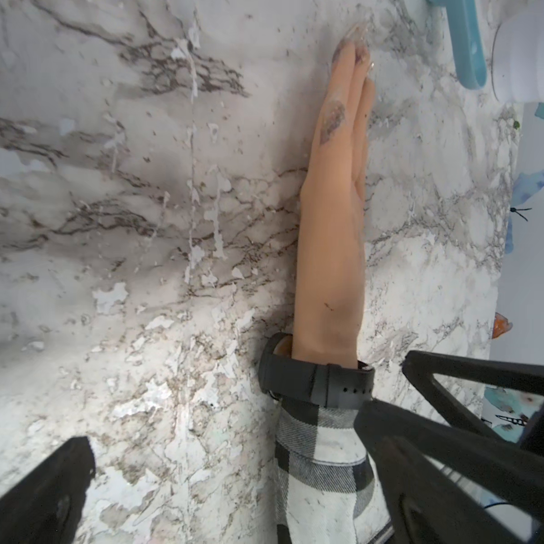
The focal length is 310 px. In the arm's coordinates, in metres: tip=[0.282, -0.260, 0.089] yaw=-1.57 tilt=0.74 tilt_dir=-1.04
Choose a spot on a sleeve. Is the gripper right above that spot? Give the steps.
Sleeve: pixel (324, 474)
Going straight down, the gripper lands at: (140, 369)
Error right in the picture ≈ 0.079 m
Error up in the picture ≈ -0.059 m
Picture right, in the arm's axes = (cos(yaw), sin(yaw)) = (cos(-1.57), sin(-1.57)) = (0.001, -1.000)
Picture up, in the arm's axes = (-sin(yaw), cos(yaw)) = (1.000, 0.001)
Move = error right · picture right + error up · picture up = 0.079 · (0.001, -1.000) + (-0.059) · (1.000, 0.001) = (-0.059, -0.079) m
Target = tip + move = (0.282, -0.260) + (-0.059, -0.079) = (0.223, -0.339) m
Distance to move = √((-0.059)² + (-0.079)²) = 0.099 m
Lined up (within 0.02 m)? 0.099 ≥ 0.02, so no
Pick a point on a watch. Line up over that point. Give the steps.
Watch: pixel (330, 386)
Going straight down, the gripper lands at: (140, 369)
Error right in the picture ≈ 0.083 m
Error up in the picture ≈ -0.013 m
Picture right, in the arm's axes = (cos(yaw), sin(yaw)) = (cos(-1.57), sin(-1.57)) = (0.001, -1.000)
Picture up, in the arm's axes = (-sin(yaw), cos(yaw)) = (1.000, 0.001)
Move = error right · picture right + error up · picture up = 0.083 · (0.001, -1.000) + (-0.013) · (1.000, 0.001) = (-0.013, -0.083) m
Target = tip + move = (0.282, -0.260) + (-0.013, -0.083) = (0.269, -0.343) m
Distance to move = √((-0.013)² + (-0.083)²) = 0.084 m
Already lined up (within 0.02 m)? 0.084 ≥ 0.02, so no
